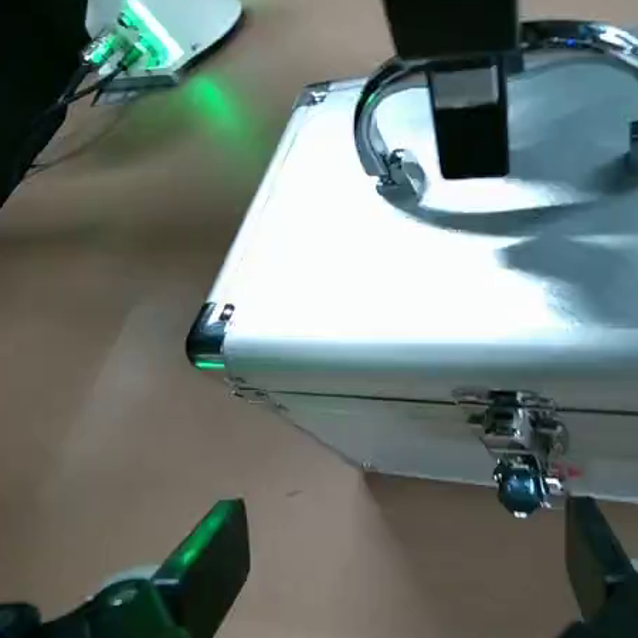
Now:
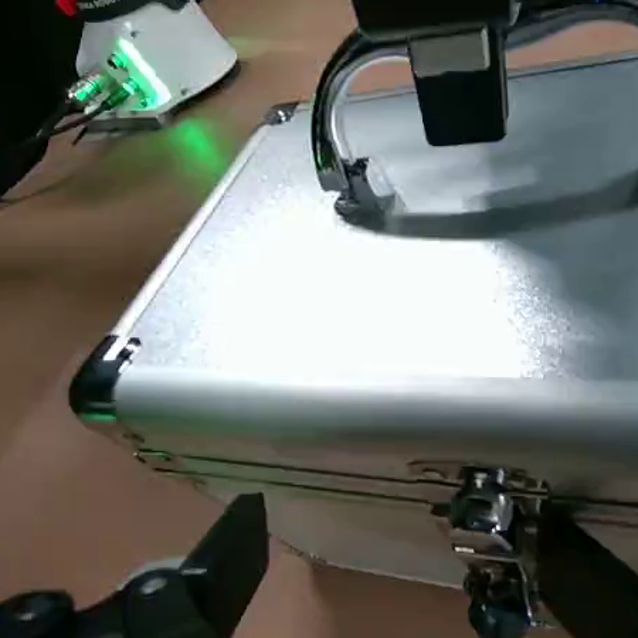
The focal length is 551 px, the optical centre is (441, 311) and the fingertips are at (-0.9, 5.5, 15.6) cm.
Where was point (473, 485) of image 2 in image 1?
[499, 404]
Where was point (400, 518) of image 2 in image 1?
[443, 426]
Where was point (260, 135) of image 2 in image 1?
[298, 116]
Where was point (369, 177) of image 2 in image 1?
[404, 166]
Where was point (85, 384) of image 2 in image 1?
[197, 341]
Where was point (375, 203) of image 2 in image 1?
[410, 185]
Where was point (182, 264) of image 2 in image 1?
[254, 236]
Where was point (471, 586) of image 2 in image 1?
[499, 473]
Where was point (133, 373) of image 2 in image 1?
[238, 333]
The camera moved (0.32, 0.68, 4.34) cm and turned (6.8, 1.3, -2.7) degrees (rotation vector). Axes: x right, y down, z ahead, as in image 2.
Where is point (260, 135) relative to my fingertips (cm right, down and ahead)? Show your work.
Same point in image 1: (298, 116)
Lens distortion: small
With the camera's turn undone = (298, 116) rotated by (-6.8, -1.3, 2.7) degrees = (297, 179)
Parallax in y = 179 − 135 = 44 px
Pixels from centre = 179 − 311 = -132 px
Depth = (focal length × move down − pixels from centre × move ahead) ÷ parallax = (551 × 0.68 − (-132) × 4.34) ÷ 44 = (374.68 − (-572.88)) ÷ 44 = 947.56 ÷ 44 = 21.5 cm
Right of the camera = (x − centre x) × depth ÷ focal length = (260 − 441) × 21.5 ÷ 551 = -7.1 cm
Down from the camera = (y − centre y) × depth ÷ focal length = (135 − 311) × 21.5 ÷ 551 = -6.9 cm
From the fingertips = (right, down, depth) − fingertips = (-7.1, -6.9, 21.5) − (-0.9, 5.5, 15.6) = (-6.2, -12.4, 5.9) cm
Is that point where the fingertips would close? no
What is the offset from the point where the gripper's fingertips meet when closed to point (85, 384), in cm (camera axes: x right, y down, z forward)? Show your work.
Same point in image 1: (197, 341)
Lens distortion: small
With the camera's turn undone = (197, 341) rotated by (-6.8, -1.3, 2.7) degrees = (176, 396)
Parallax in x = 176 − 85 = 91 px
Pixels from centre = 176 − 441 = -265 px
Depth = (focal length × move right − pixels from centre × move ahead) ÷ parallax = (551 × 0.32 − (-265) × 4.34) ÷ 91 = (176.32 − (-1150.1)) ÷ 91 = 1326.42 ÷ 91 = 14.6 cm
Right of the camera = (x − centre x) × depth ÷ focal length = (85 − 441) × 14.6 ÷ 551 = -9.4 cm
Down from the camera = (y − centre y) × depth ÷ focal length = (384 − 311) × 14.6 ÷ 551 = 1.9 cm
From the fingertips = (right, down, depth) − fingertips = (-9.4, 1.9, 14.6) − (-0.9, 5.5, 15.6) = (-8.5, -3.6, -1.0) cm
Is that point where the fingertips would close? no
